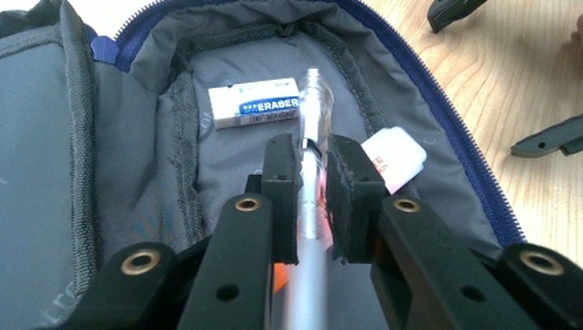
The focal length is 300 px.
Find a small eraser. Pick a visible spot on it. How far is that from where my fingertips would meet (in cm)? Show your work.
Where the fingertips would meet: at (318, 182), depth: about 11.2 cm
Small eraser: at (398, 154), depth: about 12.6 cm
Forward = object depth - fingertip depth = 12.6 - 11.2 = 1.4 cm
Right of the fingertips: about 3.5 cm
Down from the fingertips: about -1.1 cm
Total distance = sqrt(forward^2 + right^2 + down^2) = sqrt(1.4^2 + 3.5^2 + (-1.1)^2) = 3.9 cm
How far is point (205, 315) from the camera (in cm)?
4.7
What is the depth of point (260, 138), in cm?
14.5
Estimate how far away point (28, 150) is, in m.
0.101
